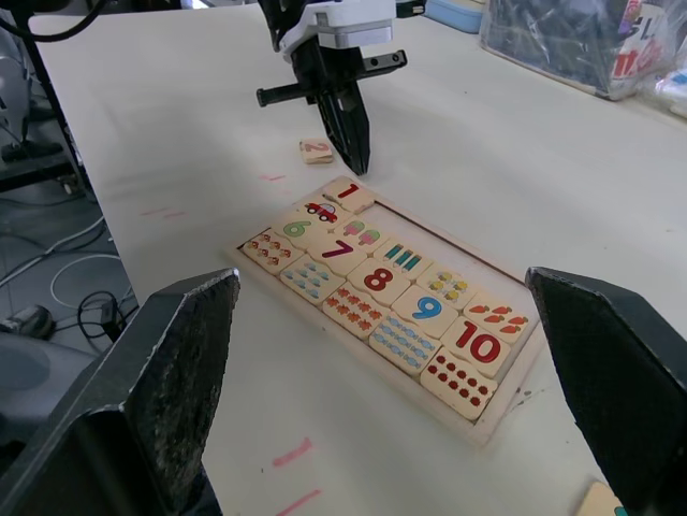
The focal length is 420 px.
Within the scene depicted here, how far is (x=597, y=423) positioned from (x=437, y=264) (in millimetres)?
214

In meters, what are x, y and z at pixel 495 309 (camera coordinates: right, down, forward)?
(0.096, 0.033, 0.263)

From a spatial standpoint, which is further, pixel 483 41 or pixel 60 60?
pixel 483 41

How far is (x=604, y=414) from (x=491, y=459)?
0.481ft

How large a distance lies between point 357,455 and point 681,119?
0.561 m

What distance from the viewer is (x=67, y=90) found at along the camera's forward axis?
0.447 meters

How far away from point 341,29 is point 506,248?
187 mm

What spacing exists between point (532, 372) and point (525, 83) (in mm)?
446

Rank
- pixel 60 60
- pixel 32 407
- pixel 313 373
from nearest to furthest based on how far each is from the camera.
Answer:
1. pixel 313 373
2. pixel 32 407
3. pixel 60 60

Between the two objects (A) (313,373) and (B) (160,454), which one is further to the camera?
(A) (313,373)

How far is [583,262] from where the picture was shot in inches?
11.87

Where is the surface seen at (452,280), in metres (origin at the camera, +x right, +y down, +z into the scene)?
(0.073, 0.016, 0.277)

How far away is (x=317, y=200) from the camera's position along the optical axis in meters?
0.330

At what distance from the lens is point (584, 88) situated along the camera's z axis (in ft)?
1.737

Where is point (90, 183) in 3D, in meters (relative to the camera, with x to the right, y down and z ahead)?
(-0.203, -0.059, 0.337)

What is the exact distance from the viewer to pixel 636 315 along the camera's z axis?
0.223 ft

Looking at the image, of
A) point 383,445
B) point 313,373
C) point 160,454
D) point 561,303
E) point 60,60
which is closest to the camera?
point 160,454

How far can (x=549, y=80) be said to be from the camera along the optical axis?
558mm

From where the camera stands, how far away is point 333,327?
24.7 cm

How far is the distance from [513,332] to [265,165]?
24.1 cm

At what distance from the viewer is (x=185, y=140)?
15.33 inches

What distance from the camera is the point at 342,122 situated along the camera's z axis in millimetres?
326

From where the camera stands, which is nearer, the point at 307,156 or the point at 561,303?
the point at 561,303
